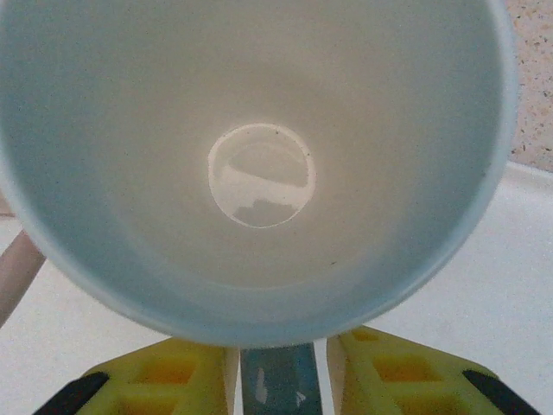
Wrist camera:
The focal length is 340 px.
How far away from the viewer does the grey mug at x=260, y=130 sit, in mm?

It's about 143 millimetres away.

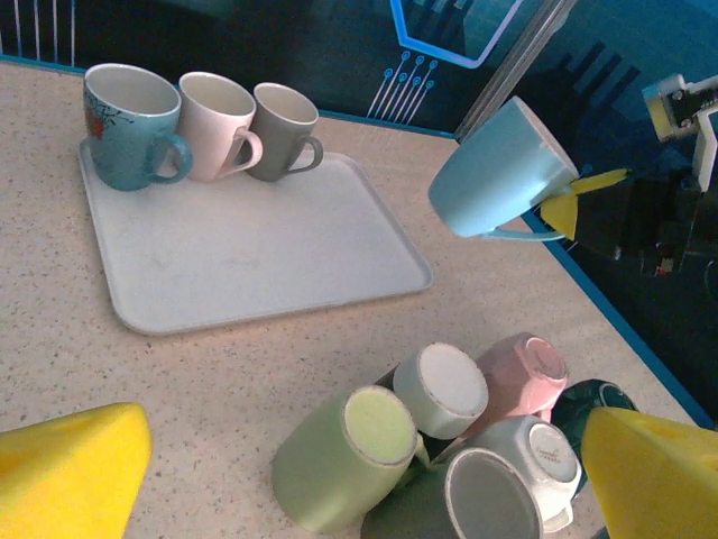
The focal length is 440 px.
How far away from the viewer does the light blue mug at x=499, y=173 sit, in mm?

It's about 336 millimetres away.

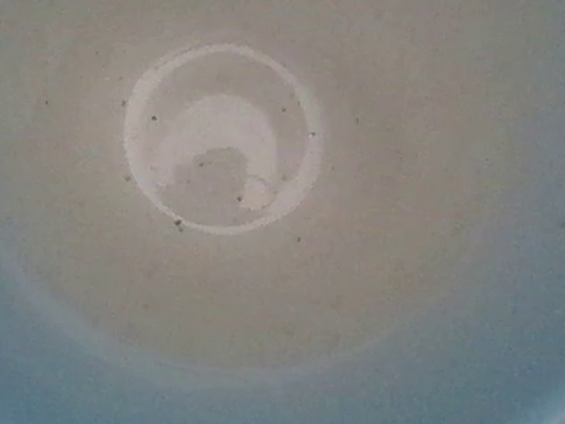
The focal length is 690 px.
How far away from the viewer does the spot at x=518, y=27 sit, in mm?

It's about 81 millimetres away.

